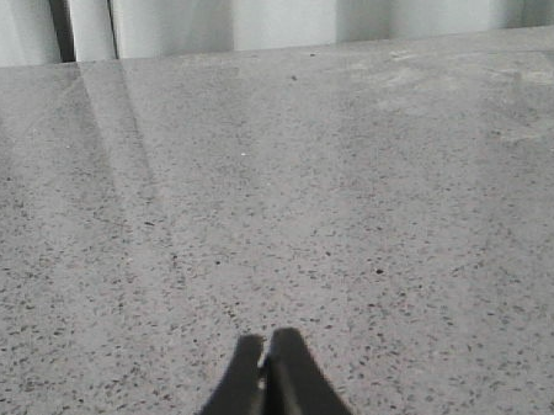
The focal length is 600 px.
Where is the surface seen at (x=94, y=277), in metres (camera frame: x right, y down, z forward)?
(-0.084, 0.032, 0.278)

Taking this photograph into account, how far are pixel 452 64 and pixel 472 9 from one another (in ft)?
0.39

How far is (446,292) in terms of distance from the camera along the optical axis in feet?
0.82

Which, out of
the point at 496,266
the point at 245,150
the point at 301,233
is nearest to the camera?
the point at 496,266

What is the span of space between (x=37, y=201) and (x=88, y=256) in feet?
0.26

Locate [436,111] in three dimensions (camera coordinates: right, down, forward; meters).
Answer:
(0.114, -0.069, 0.439)

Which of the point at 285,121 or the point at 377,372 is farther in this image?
the point at 285,121

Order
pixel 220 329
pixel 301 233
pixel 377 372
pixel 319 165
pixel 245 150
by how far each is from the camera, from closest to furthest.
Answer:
pixel 377 372 → pixel 220 329 → pixel 301 233 → pixel 319 165 → pixel 245 150

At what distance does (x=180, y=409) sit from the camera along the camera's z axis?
0.20m

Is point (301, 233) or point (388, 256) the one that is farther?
point (301, 233)

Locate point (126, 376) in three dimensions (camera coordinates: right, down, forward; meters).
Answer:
(-0.055, 0.061, 0.220)

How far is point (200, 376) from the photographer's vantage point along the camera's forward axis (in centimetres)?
21.7

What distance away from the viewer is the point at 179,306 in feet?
0.84

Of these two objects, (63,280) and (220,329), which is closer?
(220,329)

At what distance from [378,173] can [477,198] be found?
0.06 metres

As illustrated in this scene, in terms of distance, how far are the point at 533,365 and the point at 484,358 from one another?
16 mm

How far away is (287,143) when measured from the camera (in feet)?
1.34

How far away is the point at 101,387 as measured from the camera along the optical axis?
0.709 feet

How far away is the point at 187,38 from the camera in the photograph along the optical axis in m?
0.64

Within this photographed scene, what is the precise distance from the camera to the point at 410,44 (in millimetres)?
606

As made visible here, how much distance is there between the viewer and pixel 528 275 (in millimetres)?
258

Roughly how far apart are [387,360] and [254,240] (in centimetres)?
10.1

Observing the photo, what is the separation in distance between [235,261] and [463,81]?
298 mm
